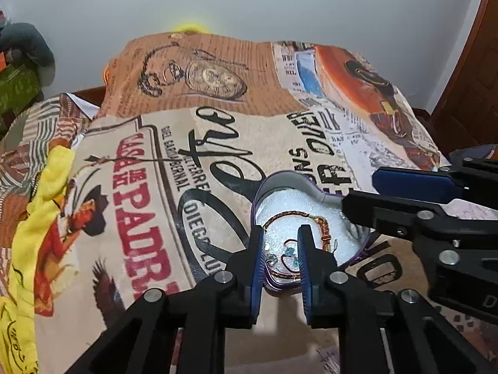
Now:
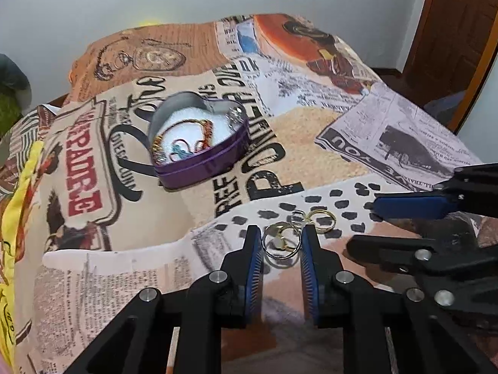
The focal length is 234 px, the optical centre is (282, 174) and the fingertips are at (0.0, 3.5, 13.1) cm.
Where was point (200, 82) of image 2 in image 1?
[286, 139]
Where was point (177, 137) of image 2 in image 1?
[288, 235]
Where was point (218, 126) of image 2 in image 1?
[333, 227]
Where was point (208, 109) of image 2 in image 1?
[318, 198]
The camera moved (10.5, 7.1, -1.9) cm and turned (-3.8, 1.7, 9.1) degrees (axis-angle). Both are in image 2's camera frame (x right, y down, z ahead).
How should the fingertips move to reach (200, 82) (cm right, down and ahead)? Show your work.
Match in image 1: (286, 139)
Lens distortion: too large to triangulate
Depth by eye ≈ 30.4 cm
Right of the camera ≈ -11.8 cm
Down from the camera ≈ -13.2 cm
Offset = (right, down, depth) - fingertips = (-11.8, -13.2, 30.4) - (0.0, 3.5, 13.1) = (-11.8, -16.7, 17.3) cm
Between the fingers? no
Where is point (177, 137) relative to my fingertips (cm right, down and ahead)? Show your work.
Match in image 1: (288, 235)
Lens distortion: too large to triangulate
Depth by eye ≈ 20.4 cm
Right of the camera ≈ -9.9 cm
Down from the camera ≈ -3.4 cm
Offset = (right, down, depth) - fingertips = (-9.9, -3.4, 20.4) - (0.0, 3.5, 13.1) = (-9.9, -6.9, 7.3) cm
Between the fingers? no
